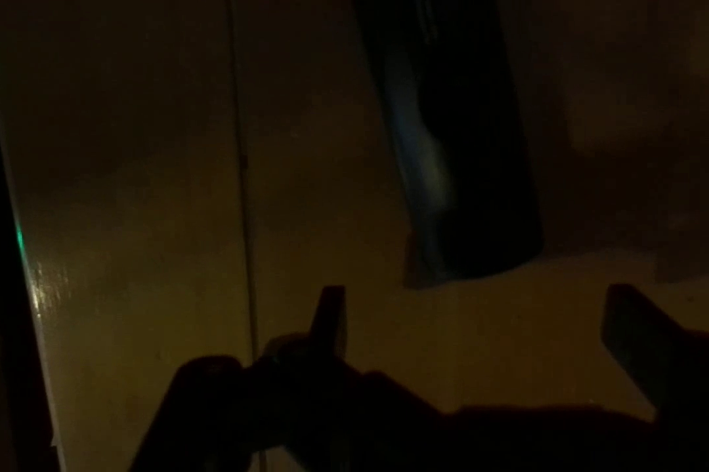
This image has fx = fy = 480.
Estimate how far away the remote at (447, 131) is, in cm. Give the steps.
Physical span ≈ 4.1 cm
Endpoints: (392, 144), (519, 116)
Span in the image = √((519 - 392)² + (144 - 116)²) = 130 px
Distance from the camera = focal length × physical span / span in the image = 480 × 4.1 / 130 = 15.1 cm
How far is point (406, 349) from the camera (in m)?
0.184
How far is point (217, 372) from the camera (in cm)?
10.4
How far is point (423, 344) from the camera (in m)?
0.183
